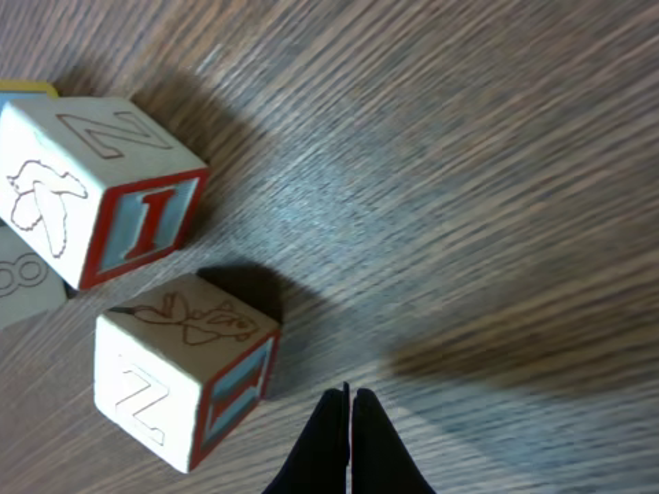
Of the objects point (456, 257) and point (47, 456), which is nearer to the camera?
point (456, 257)

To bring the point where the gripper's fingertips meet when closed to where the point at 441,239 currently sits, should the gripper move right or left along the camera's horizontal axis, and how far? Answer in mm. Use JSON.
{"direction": "right", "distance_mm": 18}

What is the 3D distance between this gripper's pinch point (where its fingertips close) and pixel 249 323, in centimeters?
3.2

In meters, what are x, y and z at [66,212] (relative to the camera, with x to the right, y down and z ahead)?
(-0.053, -0.007, 0.092)

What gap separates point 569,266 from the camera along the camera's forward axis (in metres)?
0.078

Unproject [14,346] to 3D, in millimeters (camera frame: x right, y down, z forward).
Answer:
(-129, 41, 186)

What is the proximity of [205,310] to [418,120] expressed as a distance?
0.218ft

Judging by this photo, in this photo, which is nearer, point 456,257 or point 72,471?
point 456,257

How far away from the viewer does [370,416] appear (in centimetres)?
7.7

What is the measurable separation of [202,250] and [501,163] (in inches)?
3.08

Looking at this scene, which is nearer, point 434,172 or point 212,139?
point 434,172

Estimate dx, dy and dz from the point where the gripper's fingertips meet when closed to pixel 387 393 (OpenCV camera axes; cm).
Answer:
(1.0, 0.0, 1.0)

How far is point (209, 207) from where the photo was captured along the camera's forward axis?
0.114m

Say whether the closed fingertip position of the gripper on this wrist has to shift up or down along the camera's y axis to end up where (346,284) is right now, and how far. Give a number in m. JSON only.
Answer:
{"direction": "up", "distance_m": 0.026}

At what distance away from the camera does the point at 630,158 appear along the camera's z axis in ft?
0.226

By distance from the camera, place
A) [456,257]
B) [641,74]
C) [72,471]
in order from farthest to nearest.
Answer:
[72,471], [456,257], [641,74]

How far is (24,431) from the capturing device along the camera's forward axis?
20.8 cm

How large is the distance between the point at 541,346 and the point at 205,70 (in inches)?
3.68

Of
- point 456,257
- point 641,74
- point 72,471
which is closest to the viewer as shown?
point 641,74

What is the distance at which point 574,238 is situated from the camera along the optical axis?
0.076 m

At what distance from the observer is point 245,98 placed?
0.099 meters

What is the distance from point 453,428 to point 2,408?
21.4 centimetres

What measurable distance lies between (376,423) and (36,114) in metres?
0.090

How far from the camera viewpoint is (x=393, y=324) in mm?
99

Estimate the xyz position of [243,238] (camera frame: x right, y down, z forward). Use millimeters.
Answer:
(-21, -2, 112)

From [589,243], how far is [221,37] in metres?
0.085

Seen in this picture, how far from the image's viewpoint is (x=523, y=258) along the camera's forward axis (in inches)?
3.20
